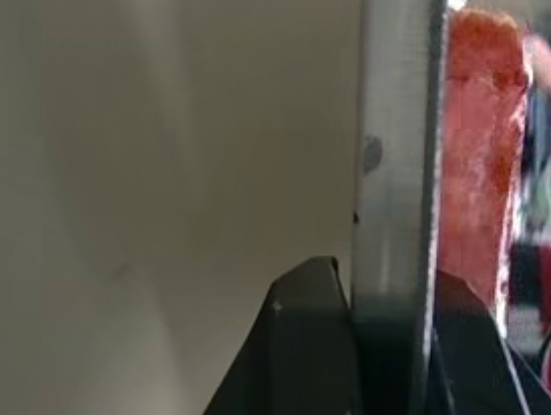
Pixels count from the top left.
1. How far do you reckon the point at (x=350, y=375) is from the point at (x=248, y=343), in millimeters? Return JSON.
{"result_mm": 12}
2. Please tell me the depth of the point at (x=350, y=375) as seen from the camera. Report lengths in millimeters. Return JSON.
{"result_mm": 66}
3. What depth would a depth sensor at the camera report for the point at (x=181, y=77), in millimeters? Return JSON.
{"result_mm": 123}
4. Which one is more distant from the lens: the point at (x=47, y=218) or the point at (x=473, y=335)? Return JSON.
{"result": "point at (x=47, y=218)"}
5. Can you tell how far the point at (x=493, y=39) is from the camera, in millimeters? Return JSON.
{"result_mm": 114}
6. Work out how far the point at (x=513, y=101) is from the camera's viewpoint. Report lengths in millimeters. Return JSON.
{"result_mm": 112}
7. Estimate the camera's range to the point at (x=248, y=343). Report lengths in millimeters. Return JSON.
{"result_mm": 74}
